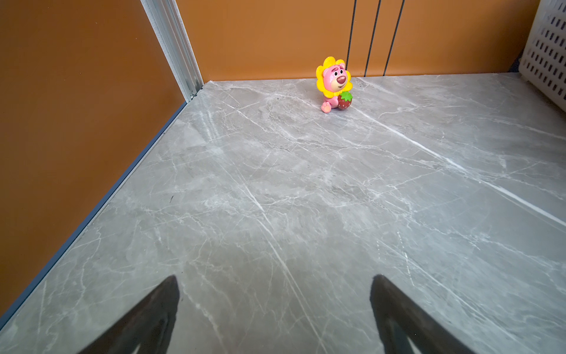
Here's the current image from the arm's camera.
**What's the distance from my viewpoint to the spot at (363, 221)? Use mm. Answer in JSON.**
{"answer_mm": 184}

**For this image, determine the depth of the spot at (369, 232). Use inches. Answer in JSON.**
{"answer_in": 6.9}

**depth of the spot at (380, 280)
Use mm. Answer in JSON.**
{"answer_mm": 89}

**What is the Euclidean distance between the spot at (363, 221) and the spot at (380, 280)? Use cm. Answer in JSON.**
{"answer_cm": 10.0}

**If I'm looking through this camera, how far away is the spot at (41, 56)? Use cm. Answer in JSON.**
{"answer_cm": 22.3}

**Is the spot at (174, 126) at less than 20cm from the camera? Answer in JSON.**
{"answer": false}

